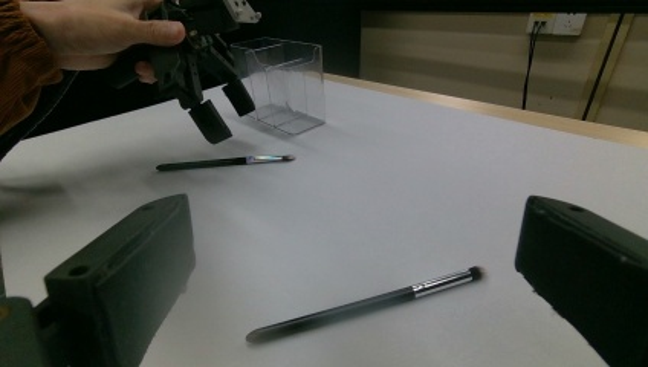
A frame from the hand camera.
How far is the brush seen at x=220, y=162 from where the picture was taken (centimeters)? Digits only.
37.0
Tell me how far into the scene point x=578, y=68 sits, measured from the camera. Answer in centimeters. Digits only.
122.5
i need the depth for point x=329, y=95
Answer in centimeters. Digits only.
55.0
